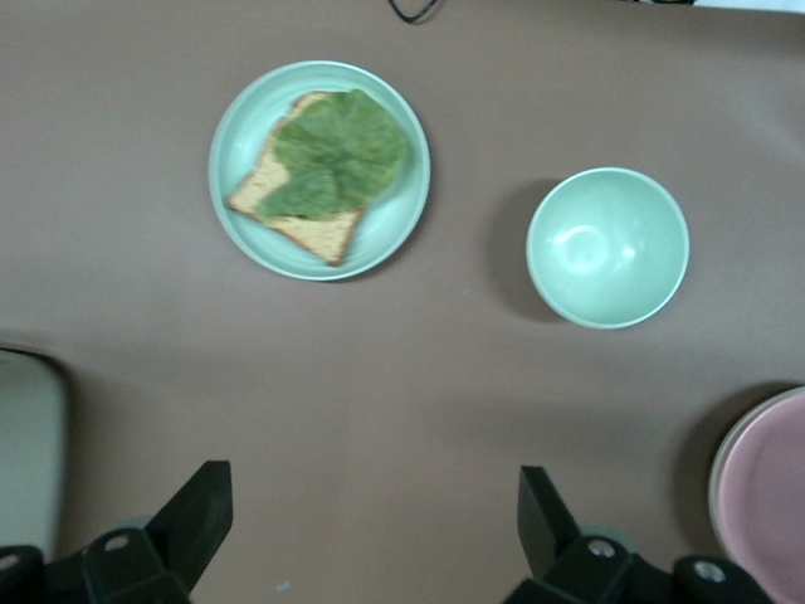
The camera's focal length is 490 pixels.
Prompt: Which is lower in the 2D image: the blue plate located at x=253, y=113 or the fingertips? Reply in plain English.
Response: In the 2D image, the fingertips appear lower than the blue plate located at x=253, y=113.

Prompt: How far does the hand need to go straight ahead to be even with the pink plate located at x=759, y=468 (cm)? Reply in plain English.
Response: Something like 26.3 cm.

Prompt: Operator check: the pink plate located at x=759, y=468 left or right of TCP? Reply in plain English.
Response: Right, that's it.

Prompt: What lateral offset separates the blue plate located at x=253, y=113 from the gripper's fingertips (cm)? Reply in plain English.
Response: 13.2 cm left to line up with the blue plate located at x=253, y=113.

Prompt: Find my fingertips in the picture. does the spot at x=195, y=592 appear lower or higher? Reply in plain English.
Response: The spot at x=195, y=592 is lower in the picture.

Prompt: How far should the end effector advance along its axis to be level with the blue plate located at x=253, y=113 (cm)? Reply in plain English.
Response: 30.4 cm along the approach axis.

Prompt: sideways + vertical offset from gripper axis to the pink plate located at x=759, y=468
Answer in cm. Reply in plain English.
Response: Aligning the claw with the pink plate located at x=759, y=468 in the end effector's frame takes 32.7 cm right and 10.6 cm down.

